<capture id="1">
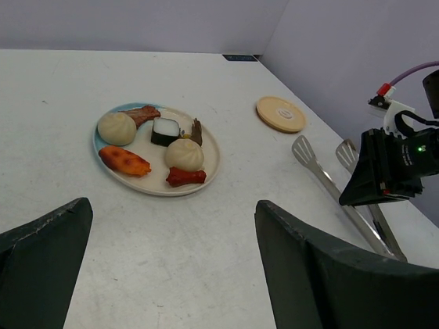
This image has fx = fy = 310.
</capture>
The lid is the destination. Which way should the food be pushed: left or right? Right
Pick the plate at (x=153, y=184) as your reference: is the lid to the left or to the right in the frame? Right
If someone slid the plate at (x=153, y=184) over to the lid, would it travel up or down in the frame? Up
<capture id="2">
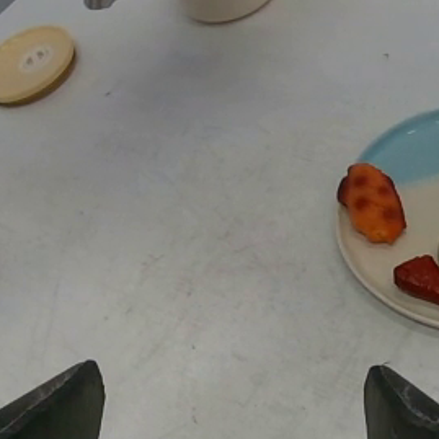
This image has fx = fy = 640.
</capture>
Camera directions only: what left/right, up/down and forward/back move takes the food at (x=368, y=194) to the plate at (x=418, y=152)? Right by 47 mm, up by 41 mm and forward by 39 mm
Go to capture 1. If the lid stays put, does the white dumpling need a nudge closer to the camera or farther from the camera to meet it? Farther
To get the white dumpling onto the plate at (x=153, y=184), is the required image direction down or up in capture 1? Down
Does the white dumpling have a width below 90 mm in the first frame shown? Yep
